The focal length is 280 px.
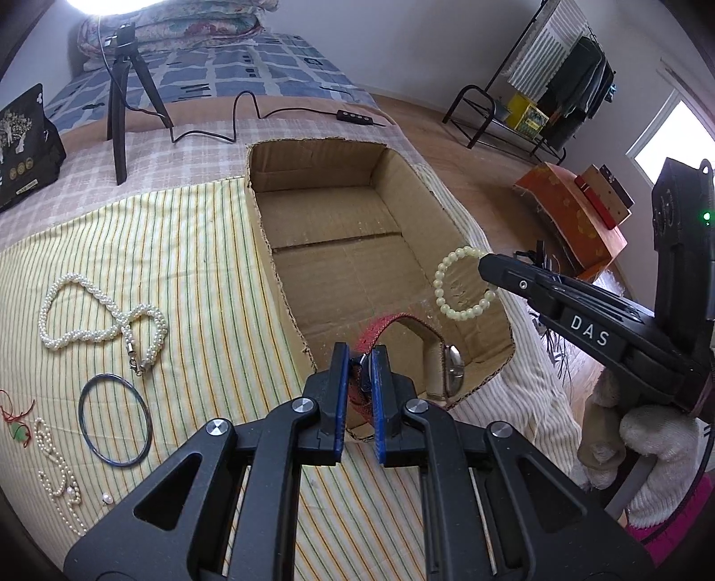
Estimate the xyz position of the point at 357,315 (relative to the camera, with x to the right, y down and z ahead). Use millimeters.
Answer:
(-1, 28, 231)

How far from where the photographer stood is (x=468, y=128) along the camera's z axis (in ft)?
5.71

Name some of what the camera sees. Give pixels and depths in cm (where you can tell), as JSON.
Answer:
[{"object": "pale green bead bracelet", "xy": [438, 286]}, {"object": "watch", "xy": [402, 320]}, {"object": "dark bangle", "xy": [115, 420]}, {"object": "open cardboard box", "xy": [313, 179], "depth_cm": 28.3}, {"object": "tripod", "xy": [119, 103]}, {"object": "twisted pearl necklace", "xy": [103, 322]}]

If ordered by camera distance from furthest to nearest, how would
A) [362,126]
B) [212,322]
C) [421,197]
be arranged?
[362,126] → [421,197] → [212,322]

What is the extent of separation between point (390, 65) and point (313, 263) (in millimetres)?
1752

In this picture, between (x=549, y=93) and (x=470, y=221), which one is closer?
(x=470, y=221)

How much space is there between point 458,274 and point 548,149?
105.30 inches

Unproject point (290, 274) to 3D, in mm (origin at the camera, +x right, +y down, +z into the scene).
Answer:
(-58, -7, 230)

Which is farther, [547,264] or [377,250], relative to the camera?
[547,264]

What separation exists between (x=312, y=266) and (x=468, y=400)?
0.626 feet

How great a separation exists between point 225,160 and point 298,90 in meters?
0.35

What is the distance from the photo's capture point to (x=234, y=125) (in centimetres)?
32.4

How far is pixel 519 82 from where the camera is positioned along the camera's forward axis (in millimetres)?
1203

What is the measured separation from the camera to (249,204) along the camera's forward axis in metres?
0.20

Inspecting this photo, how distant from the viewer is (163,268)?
7.58 inches

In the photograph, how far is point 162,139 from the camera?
26.9 cm

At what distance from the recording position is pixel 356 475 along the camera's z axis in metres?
0.17

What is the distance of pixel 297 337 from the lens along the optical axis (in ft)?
0.48
